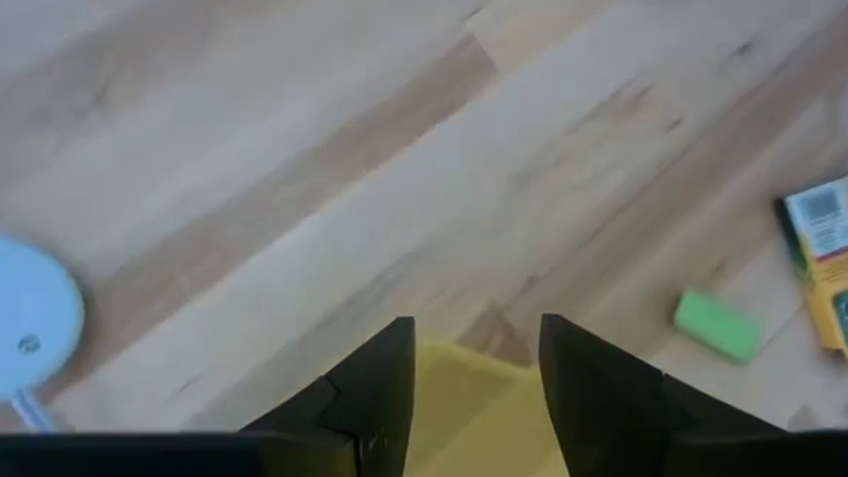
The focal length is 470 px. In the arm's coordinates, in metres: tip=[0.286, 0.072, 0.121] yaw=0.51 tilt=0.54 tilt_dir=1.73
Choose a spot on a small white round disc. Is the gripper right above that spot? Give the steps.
Small white round disc: pixel (16, 315)
Spot straight below the gripper: (407, 330)
Offset right in the picture ≈ -0.158 m
Offset up in the picture ≈ 0.006 m
Picture right, in the arm's axes = (cos(yaw), sin(yaw)) = (cos(0.51), sin(0.51)) = (0.873, 0.488)
Picture up, in the arm's axes = (-sin(yaw), cos(yaw)) = (-0.488, 0.873)
Move = offset right × picture right + offset up × picture up = -0.158 × (0.873, 0.488) + 0.006 × (-0.488, 0.873) = (-0.141, -0.072) m
Goal = tip + move = (0.286, 0.072) + (-0.141, -0.072) = (0.145, 0.000) m
Distance to move = √((-0.141)² + (-0.072)²) = 0.158 m
Lined up (within 0.02 m)? 0.158 ≥ 0.02, so no
